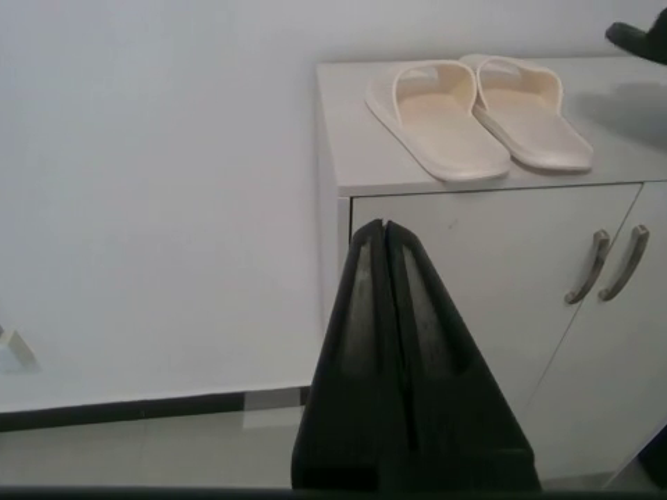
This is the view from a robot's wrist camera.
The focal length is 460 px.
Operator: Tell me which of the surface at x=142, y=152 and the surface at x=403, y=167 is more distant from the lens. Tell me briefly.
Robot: The surface at x=142, y=152 is further away.
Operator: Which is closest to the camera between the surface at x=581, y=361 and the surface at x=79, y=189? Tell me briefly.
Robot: It's the surface at x=581, y=361.
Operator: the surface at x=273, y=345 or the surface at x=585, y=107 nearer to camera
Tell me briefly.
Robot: The surface at x=585, y=107 is in front.
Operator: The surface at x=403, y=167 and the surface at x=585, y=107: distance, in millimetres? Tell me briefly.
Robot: 237 millimeters or so.
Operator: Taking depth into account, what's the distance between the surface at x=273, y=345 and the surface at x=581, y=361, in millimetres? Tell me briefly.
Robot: Close to 520 millimeters.
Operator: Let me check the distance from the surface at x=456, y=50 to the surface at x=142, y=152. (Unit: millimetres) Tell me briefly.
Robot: The distance is about 407 millimeters.
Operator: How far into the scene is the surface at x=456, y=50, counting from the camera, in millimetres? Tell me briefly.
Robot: Somewhere near 542 millimeters.
